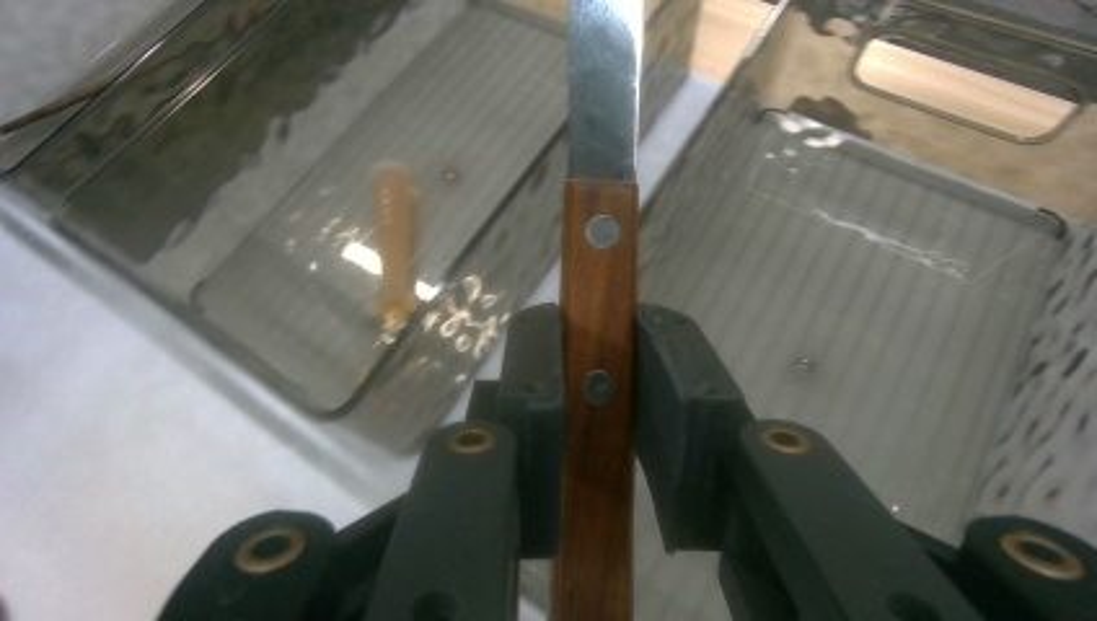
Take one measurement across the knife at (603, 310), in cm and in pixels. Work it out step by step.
Physical span ≈ 1.1 cm
Edges: (561, 309), (634, 311)
Apparent span = √((634 − 561)² + (311 − 309)²) = 73 px
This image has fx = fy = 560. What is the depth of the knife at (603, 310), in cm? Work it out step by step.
Distance = focal length × physical span / apparent span = 560 × 1.1 / 73 = 8.4 cm
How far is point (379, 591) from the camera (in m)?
0.05
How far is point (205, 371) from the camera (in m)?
0.27
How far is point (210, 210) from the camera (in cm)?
27.0
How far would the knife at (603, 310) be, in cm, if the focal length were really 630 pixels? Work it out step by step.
Distance = focal length × physical span / apparent span = 630 × 1.1 / 73 = 9.5 cm
